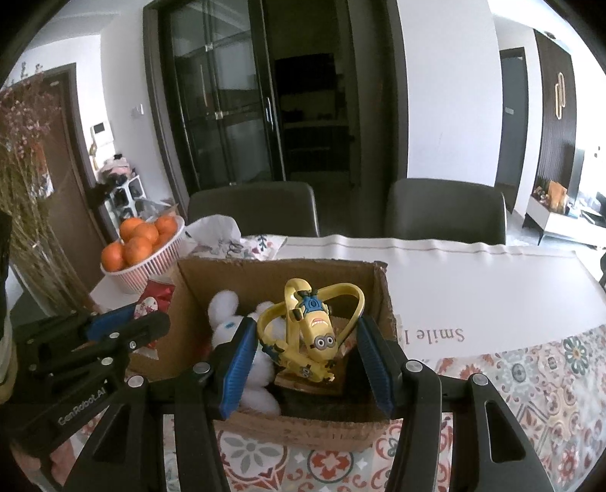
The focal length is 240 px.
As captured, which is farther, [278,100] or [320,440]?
[278,100]

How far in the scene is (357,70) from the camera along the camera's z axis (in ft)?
3.574

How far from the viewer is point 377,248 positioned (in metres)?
0.482

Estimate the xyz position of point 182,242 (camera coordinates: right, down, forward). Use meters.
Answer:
(-0.292, -0.013, 0.518)

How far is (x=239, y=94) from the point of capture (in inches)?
46.64

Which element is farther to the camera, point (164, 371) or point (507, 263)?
point (507, 263)

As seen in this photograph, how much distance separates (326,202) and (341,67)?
1162 millimetres

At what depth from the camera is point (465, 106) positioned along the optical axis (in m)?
0.867

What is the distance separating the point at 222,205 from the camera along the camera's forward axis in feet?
1.929

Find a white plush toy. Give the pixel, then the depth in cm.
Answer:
(226, 318), 23.5 cm

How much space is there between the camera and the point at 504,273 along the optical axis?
360mm

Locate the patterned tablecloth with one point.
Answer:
(532, 372)

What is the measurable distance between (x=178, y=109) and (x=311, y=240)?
1475 millimetres

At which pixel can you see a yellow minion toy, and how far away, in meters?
(314, 334), 0.098 meters

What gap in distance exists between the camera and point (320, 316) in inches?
4.10

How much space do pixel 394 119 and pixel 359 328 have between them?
1331mm

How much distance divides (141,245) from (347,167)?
133.7cm

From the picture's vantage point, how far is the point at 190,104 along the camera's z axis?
1.250 m

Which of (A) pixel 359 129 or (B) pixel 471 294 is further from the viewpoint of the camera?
(A) pixel 359 129

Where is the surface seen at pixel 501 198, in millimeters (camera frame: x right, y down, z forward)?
(552, -144, 473)
